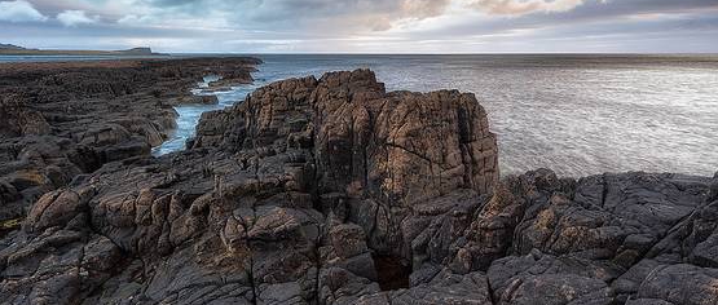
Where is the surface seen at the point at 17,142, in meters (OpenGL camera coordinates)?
(-30.58, 0.90, -43.37)

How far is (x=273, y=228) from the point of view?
2435 centimetres

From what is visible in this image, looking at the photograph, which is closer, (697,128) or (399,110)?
(399,110)

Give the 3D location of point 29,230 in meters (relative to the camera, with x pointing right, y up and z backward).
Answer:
(-18.14, -4.30, -26.72)

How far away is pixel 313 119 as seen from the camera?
40757 millimetres

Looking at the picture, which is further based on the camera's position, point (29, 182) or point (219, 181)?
point (29, 182)

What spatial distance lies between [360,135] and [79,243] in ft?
56.2

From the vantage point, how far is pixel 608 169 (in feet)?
147

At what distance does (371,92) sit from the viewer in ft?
119

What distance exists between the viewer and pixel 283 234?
2426cm

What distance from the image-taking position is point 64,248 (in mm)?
25230

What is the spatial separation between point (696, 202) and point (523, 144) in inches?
1398

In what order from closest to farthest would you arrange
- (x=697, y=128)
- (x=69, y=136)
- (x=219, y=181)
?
(x=219, y=181)
(x=69, y=136)
(x=697, y=128)

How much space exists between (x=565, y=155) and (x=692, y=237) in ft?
116

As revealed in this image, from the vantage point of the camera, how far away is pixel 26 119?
5056cm

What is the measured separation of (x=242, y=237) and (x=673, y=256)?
1882 cm

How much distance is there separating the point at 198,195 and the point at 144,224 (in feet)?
10.4

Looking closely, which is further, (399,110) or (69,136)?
(69,136)

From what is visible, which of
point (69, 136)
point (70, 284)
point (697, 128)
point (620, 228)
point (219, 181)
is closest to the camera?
point (620, 228)

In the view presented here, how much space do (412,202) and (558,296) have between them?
45.5 feet

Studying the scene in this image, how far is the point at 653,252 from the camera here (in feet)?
57.9

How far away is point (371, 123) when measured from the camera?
31677 millimetres

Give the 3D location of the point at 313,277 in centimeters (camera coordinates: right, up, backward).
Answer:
(-215, -598, -2276)
